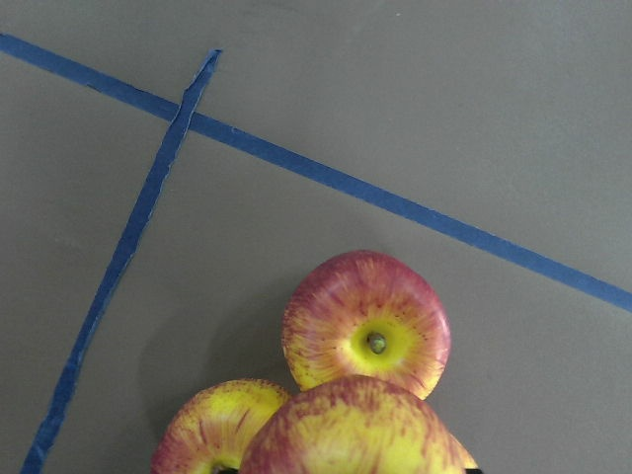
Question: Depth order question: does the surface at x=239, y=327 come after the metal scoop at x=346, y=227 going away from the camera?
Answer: no metal scoop in this image

Question: Give me the range from the camera to the surface at x=197, y=378. (Unit: inches)
Answer: 9.1 in

Question: Distance between the surface at x=405, y=370 and the base apple at x=367, y=324 please
(Unit: inches)
Answer: 1.0 in

Question: Find the distance between the surface at x=394, y=70 and the surface at x=272, y=104. (Unit: inches)
Answer: 2.7 in

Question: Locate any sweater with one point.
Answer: can't see any sweater

